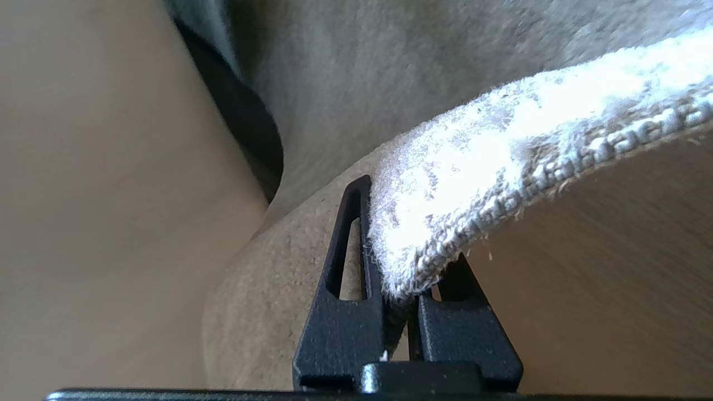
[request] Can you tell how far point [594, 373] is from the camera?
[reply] roughly 43.4 centimetres
